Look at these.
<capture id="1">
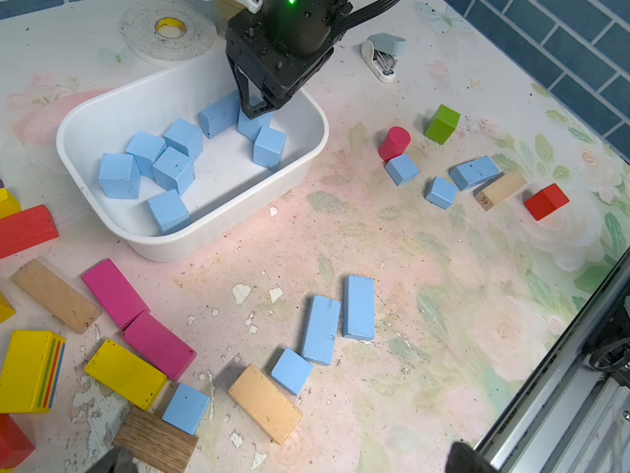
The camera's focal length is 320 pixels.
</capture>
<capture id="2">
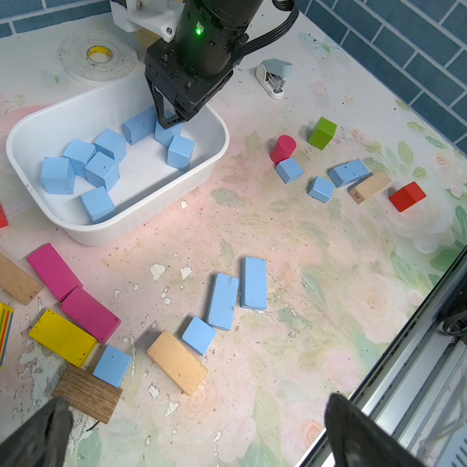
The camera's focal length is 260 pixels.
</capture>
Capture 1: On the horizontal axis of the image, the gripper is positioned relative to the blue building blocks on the right.
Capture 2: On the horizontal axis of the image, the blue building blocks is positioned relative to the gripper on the left.
